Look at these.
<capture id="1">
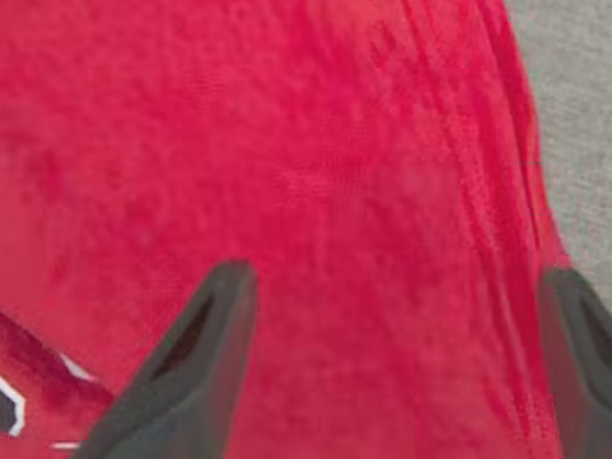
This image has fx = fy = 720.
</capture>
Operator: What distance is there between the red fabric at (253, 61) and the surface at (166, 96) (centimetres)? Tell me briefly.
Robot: Roughly 2.5 cm.
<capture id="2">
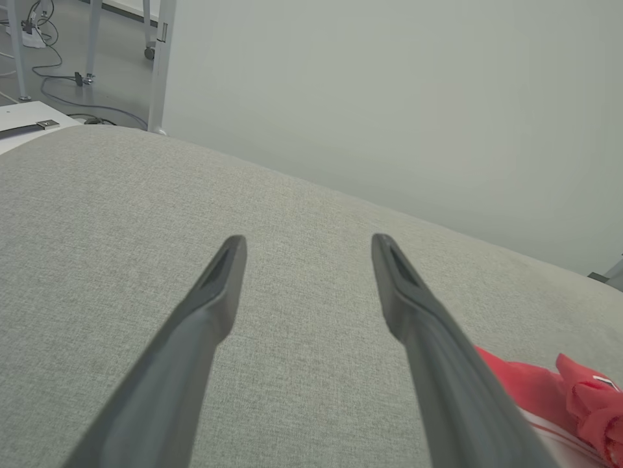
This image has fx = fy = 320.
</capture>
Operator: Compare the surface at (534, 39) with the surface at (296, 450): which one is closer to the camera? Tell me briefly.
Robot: The nearer one is the surface at (296, 450).
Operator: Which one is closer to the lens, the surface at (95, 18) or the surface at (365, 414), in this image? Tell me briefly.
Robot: The surface at (365, 414) is nearer.
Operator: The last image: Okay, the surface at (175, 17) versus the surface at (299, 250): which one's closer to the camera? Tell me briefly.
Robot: It's the surface at (299, 250).
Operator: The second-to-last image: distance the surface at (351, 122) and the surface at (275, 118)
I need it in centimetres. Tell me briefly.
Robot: Around 2.0 cm, point to point.
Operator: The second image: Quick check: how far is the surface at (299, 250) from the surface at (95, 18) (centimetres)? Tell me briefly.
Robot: 148.0 cm
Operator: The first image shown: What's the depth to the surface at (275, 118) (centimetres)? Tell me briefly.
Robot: Depth: 18.7 cm.
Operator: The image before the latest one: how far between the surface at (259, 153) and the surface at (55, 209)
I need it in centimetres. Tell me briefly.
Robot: Close to 5.5 cm.
